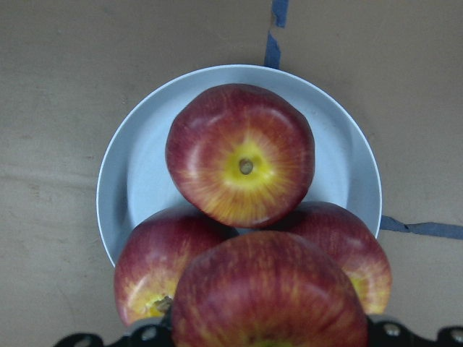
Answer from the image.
Does dragging the plate @ 135,187 leftward take it away from the middle of the image?
Answer:
yes
Would turning the camera left swing it away from or toward the plate @ 135,187?
Answer:
toward
